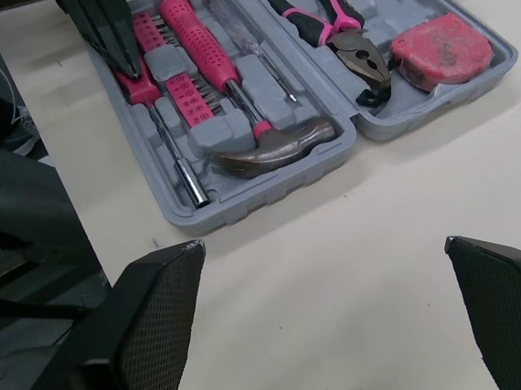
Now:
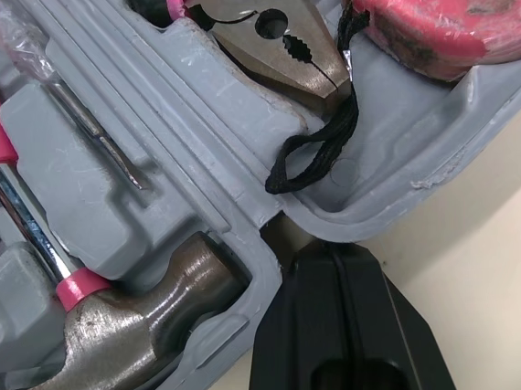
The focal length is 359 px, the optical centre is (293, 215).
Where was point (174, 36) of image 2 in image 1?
[319, 51]
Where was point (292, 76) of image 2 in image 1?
[368, 72]
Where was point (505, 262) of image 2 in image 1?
[443, 158]
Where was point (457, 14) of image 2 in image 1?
[435, 63]
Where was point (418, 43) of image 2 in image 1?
[418, 72]
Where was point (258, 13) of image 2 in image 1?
[357, 50]
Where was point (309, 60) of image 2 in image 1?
[376, 68]
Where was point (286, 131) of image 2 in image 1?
[363, 88]
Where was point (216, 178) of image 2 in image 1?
[333, 98]
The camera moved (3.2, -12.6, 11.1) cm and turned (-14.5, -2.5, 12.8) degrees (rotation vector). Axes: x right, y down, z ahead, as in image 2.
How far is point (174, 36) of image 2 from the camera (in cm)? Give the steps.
Match in image 1: (319, 51)
Lens distortion: small
Without the rotation = (319, 51) rotated by (14.5, 2.5, -12.8) degrees = (286, -80)
Disparity in y = -80 - 36 = -116 px
Pixels from centre = -80 - 215 = -295 px
Depth = (focal length * move down - pixels from centre * move ahead) / disparity = (359 * (-12.6) - (-295) * 11.1) / (-116) = (-4523.4 - (-3274.5)) / (-116) = -1248.9 / (-116) = 10.8 cm
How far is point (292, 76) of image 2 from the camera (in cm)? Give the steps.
Match in image 1: (368, 72)
Lens distortion: small
Without the rotation = (368, 72) rotated by (14.5, 2.5, -12.8) degrees = (347, -68)
Disparity in y = -68 - 76 = -144 px
Pixels from centre = -68 - 215 = -283 px
Depth = (focal length * move down - pixels from centre * move ahead) / disparity = (359 * (-12.6) - (-283) * 11.1) / (-144) = (-4523.4 - (-3141.3)) / (-144) = -1382.1 / (-144) = 9.6 cm
